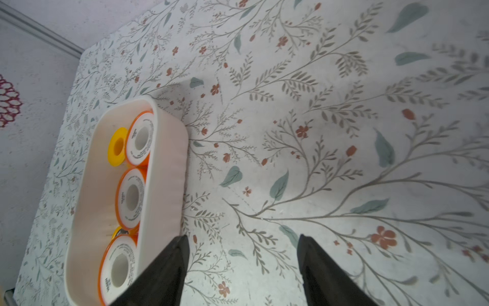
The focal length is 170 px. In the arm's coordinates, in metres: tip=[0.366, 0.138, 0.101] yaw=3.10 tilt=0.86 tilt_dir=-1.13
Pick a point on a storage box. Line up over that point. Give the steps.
Storage box: pixel (164, 185)
Where the gripper would land: (285, 226)
Gap right in the image ≈ -0.130 m
Gap up in the image ≈ 0.039 m
Image right, in the arm's axes = (cos(yaw), sin(yaw)) = (cos(3.10), sin(3.10)) = (-0.999, 0.042)
Image up, in the arm's axes = (-sin(yaw), cos(yaw)) = (-0.042, -0.999)
Move = gap right × image right + gap up × image up = -0.130 × (-0.999, 0.042) + 0.039 × (-0.042, -0.999) = (0.128, -0.044) m
New position = tip + move = (0.366, 0.138) + (0.128, -0.044) = (0.494, 0.094) m
Distance to move = √(0.128² + (-0.044)²) = 0.135 m
Lined up to begin with (within 0.02 m)? 0.135 ≥ 0.02, so no
